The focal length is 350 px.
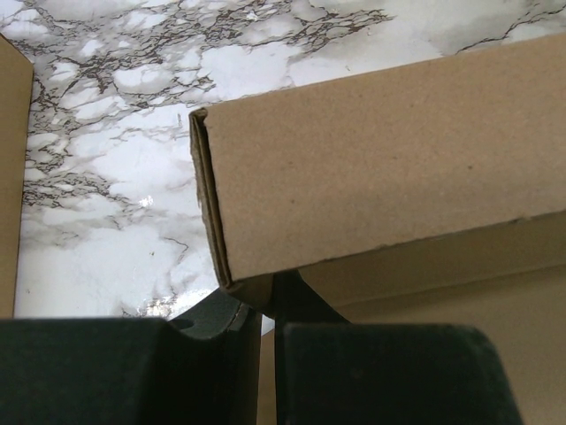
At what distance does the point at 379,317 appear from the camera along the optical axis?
6.77 inches

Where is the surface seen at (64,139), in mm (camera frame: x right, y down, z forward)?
(-139, -49, 215)

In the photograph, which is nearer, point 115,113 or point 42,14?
point 115,113

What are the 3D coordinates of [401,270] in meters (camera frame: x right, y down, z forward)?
(0.057, 0.027, 0.172)

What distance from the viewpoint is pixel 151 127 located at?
0.699ft

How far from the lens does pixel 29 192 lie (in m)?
0.207

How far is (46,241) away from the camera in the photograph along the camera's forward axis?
19.8cm

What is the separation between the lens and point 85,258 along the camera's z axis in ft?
0.634

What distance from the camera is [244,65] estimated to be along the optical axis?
8.66 inches

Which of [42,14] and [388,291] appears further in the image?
[42,14]

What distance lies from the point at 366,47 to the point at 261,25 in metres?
0.071

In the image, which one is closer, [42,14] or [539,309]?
[539,309]

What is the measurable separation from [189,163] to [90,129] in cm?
7.1

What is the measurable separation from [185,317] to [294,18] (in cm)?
21.4

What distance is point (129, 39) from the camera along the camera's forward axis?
0.765 feet

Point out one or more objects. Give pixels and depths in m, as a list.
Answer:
- raised doubled panel (380, 159): 0.053 m

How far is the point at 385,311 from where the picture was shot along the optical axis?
0.173 metres

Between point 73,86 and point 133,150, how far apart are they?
0.222ft
